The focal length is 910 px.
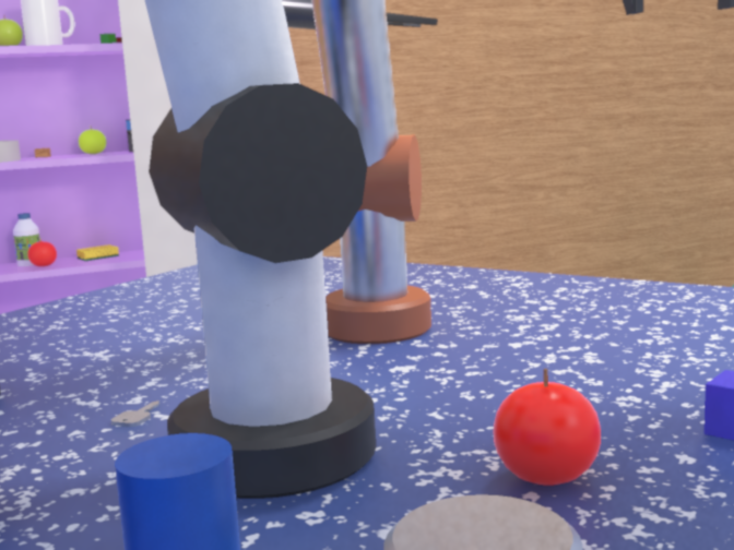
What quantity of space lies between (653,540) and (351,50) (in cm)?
46.4

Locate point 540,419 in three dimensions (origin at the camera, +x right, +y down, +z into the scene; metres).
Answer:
(0.094, 0.078, 0.489)

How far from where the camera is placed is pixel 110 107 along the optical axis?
237.7 centimetres

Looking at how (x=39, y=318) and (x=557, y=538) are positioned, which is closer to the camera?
(x=557, y=538)

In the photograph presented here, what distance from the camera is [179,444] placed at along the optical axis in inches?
14.55

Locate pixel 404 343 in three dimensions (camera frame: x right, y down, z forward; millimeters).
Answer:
(34, 62, 817)

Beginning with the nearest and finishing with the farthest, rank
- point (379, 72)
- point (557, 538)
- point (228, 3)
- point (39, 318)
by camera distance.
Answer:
point (557, 538) → point (228, 3) → point (379, 72) → point (39, 318)

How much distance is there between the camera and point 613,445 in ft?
1.846

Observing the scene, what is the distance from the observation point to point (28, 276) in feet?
7.290

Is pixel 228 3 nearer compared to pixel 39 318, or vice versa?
pixel 228 3

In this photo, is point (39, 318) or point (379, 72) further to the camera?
point (39, 318)

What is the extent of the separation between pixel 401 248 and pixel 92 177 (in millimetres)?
1743

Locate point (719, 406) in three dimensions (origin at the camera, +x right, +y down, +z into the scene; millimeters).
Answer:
(220, 82, 561)

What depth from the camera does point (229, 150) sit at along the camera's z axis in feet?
1.564

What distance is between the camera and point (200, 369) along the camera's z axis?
2.532 feet

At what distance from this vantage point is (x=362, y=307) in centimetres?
81.4

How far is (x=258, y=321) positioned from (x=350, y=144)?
11.3 cm

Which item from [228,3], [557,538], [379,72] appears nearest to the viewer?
[557,538]

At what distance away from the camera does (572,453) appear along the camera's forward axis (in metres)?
0.488

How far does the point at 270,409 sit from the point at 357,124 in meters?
0.327

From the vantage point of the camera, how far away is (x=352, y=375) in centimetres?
73.1

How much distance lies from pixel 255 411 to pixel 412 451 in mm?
107

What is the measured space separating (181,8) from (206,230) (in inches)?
4.76
